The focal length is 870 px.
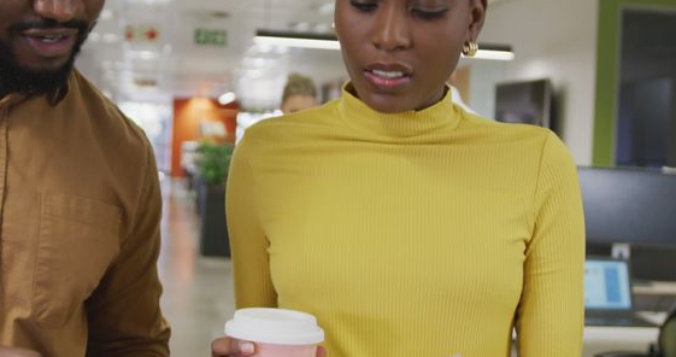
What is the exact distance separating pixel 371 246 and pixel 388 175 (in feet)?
0.34

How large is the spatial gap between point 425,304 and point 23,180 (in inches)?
20.7

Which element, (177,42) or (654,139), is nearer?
(654,139)

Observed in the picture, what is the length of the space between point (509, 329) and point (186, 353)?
15.0ft

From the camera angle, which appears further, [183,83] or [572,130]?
[183,83]

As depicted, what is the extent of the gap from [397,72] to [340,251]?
0.24m

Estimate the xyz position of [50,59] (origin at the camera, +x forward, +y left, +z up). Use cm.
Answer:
(103, 35, 14)

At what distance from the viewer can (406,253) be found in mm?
1113

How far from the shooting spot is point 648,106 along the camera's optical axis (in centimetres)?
761

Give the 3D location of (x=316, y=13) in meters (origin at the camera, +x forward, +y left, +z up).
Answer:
(10.98, 0.28, 2.09)

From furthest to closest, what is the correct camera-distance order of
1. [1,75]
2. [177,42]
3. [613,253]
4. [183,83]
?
1. [183,83]
2. [177,42]
3. [613,253]
4. [1,75]

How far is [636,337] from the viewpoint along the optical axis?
3.80 m

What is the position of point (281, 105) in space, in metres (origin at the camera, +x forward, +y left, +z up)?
(5.87, 0.39, 0.50)

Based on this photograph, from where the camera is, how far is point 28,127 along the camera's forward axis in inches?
43.0

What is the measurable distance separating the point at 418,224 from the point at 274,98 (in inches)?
941

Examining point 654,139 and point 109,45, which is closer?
point 654,139

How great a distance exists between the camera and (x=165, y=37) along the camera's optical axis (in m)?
13.6

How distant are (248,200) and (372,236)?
183 mm

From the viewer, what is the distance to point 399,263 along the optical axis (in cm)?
111

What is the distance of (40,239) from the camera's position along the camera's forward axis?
1.07 m

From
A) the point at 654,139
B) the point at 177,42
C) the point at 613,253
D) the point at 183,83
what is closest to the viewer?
the point at 613,253

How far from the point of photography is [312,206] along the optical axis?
45.0 inches

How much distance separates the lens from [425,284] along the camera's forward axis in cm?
110
